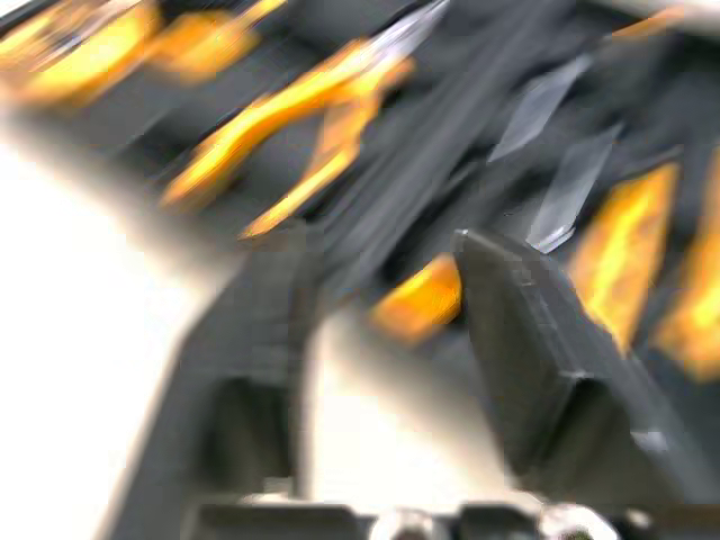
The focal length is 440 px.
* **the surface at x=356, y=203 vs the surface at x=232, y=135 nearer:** surface at x=356, y=203
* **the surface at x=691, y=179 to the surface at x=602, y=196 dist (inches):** 1.2
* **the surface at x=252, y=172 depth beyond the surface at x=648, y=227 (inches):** 1.3
